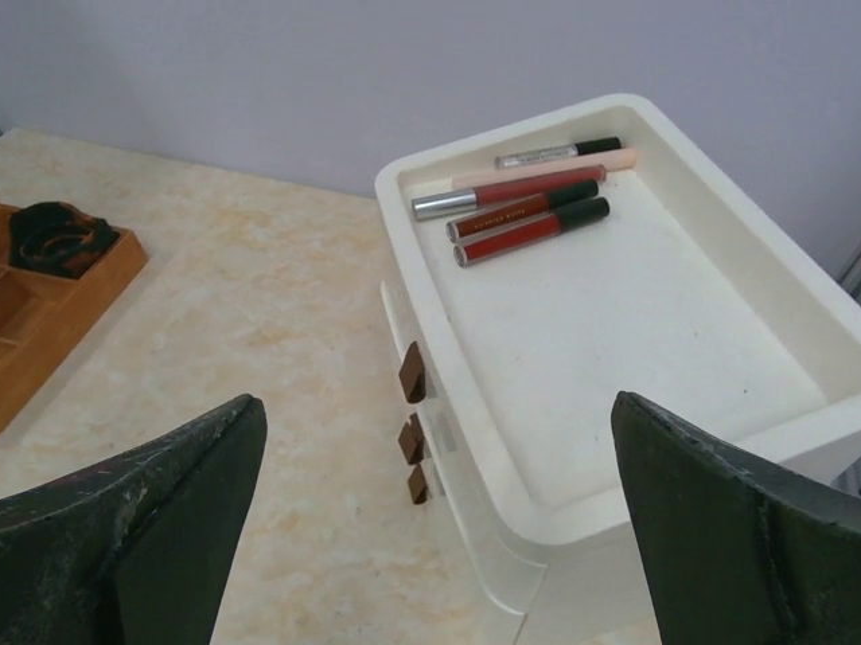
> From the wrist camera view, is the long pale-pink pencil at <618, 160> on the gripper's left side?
No
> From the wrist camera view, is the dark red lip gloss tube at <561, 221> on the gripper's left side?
No
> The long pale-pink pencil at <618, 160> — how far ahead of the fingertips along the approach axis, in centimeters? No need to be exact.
27
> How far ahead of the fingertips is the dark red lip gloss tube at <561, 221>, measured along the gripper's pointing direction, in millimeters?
199
